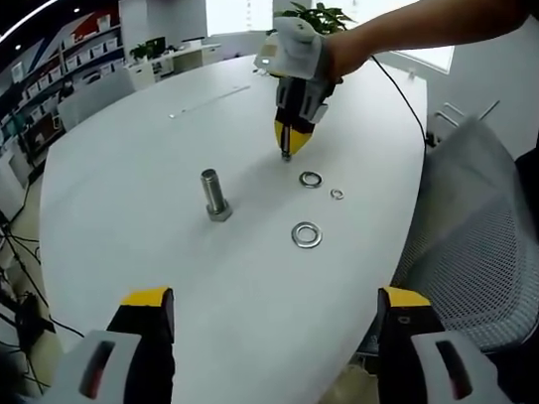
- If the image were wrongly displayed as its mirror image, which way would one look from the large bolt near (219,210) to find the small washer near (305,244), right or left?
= left
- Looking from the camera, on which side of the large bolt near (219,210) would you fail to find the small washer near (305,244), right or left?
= left
